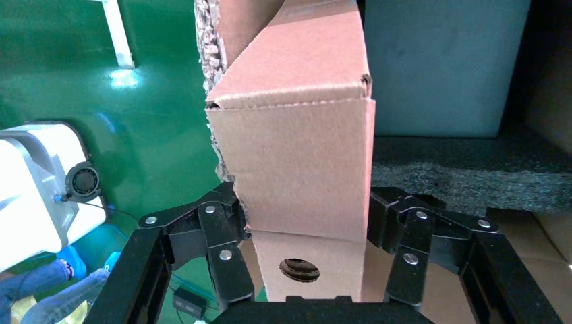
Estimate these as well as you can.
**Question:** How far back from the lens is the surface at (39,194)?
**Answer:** 1.40 m

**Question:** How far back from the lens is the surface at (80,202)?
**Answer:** 1.56 m

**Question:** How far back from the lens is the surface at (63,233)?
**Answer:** 1.50 m

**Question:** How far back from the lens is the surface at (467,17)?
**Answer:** 0.30 m

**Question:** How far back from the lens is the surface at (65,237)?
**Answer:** 1.51 m

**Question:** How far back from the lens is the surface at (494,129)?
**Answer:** 0.34 m

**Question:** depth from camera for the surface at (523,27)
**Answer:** 0.30 m

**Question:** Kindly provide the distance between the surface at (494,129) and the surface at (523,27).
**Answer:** 0.11 m

